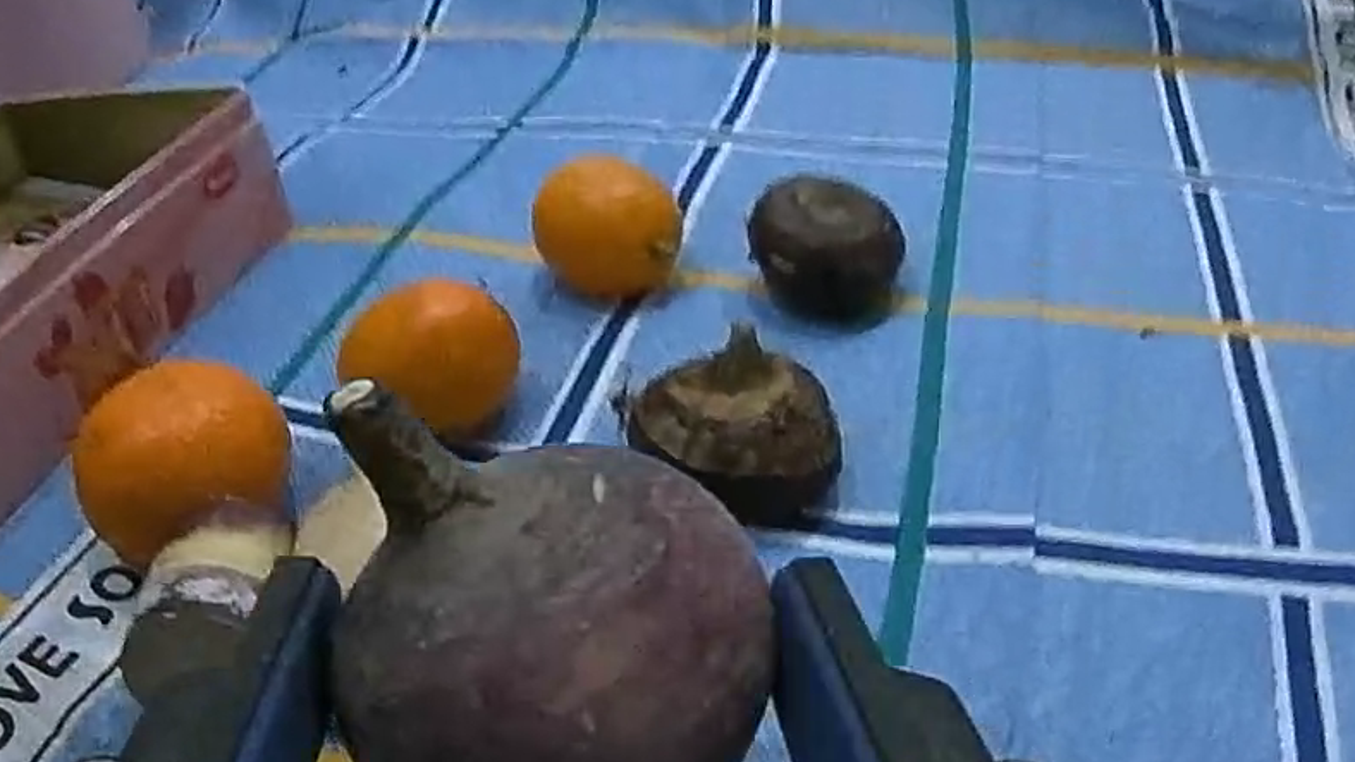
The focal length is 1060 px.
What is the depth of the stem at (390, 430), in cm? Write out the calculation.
Physical size ≈ 1.6 cm
Edge pixels: (363, 383), (441, 516)
Size in the image = √((441 − 363)² + (516 − 383)²) = 154 px
Distance = focal length × physical size ÷ size in the image = 1060 × 1.6 ÷ 154 = 11.0 cm
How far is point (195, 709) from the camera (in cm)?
9.0
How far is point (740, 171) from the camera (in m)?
0.318
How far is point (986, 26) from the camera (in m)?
0.360
